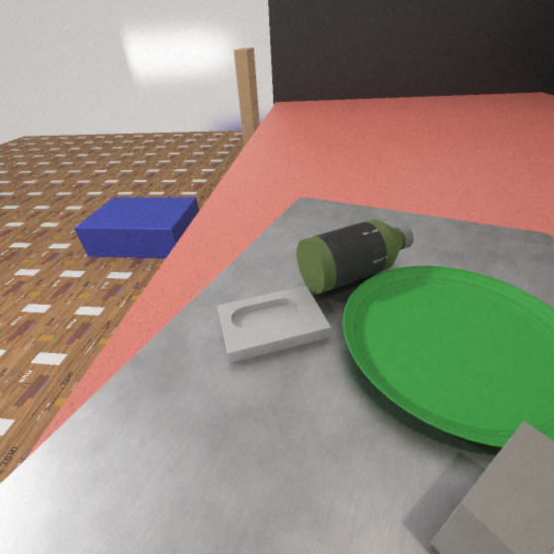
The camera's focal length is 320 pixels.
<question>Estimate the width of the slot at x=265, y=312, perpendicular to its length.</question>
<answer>3.2 cm.</answer>
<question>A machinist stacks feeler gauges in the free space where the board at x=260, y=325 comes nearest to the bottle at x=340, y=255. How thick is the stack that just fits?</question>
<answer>0.8 cm.</answer>
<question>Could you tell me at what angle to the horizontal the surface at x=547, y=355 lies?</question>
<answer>0°.</answer>
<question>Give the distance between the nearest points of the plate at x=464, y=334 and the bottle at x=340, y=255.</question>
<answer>0.4 cm.</answer>
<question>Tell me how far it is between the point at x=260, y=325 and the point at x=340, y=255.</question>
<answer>11.3 cm.</answer>
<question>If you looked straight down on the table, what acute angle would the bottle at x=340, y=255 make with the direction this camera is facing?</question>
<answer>67°.</answer>
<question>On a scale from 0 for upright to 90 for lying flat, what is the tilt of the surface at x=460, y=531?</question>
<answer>0°.</answer>
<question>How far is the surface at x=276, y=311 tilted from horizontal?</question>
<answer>0°.</answer>
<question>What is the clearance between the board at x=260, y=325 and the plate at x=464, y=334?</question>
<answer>1.2 cm.</answer>
